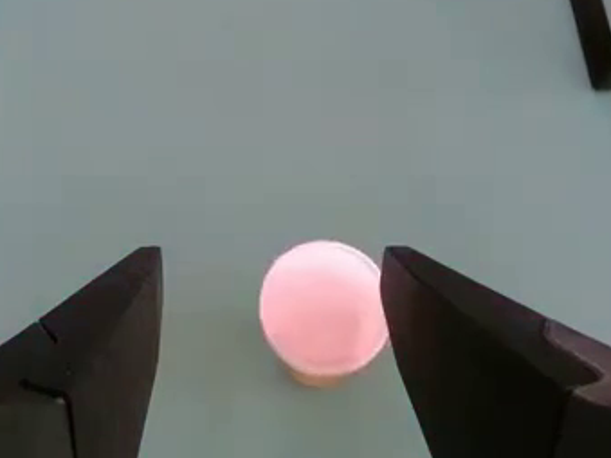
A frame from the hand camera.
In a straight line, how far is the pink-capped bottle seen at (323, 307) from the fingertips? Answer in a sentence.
The straight-line distance between the gripper tips and the pink-capped bottle seen at (323, 307) is 1.0 centimeters.
